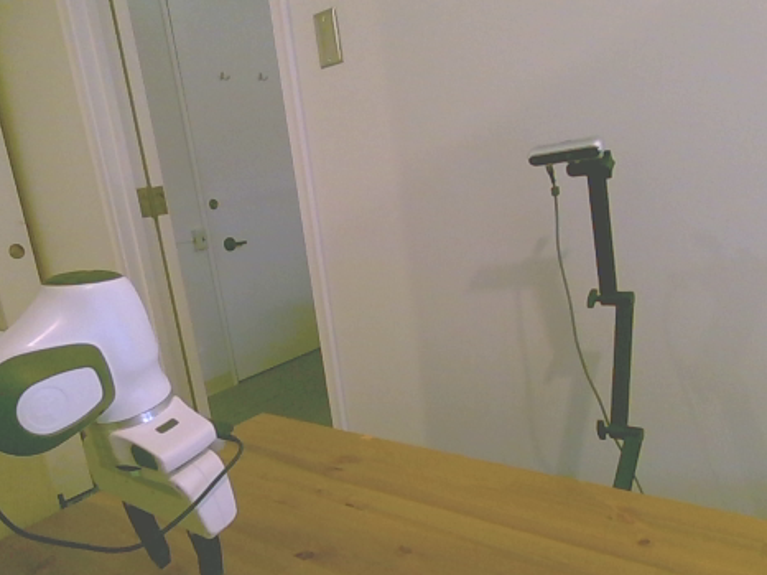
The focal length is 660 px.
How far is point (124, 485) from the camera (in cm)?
68.5
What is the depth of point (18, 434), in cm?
51.5
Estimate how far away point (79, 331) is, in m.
0.56
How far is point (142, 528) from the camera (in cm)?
72.0
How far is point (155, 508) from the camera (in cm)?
66.2
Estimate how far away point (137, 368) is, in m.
0.60
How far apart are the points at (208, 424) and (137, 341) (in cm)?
10.1
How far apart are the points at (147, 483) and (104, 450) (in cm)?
5.9
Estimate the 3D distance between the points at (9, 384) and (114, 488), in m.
0.23
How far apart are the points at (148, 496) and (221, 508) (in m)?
0.09
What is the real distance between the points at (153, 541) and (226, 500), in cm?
16.5
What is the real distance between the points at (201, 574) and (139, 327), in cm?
26.9
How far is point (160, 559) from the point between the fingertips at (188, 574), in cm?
4.1
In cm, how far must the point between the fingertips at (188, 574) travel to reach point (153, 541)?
5.3
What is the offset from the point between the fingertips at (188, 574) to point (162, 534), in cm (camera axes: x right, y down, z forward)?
-3.4, -3.9, 1.5
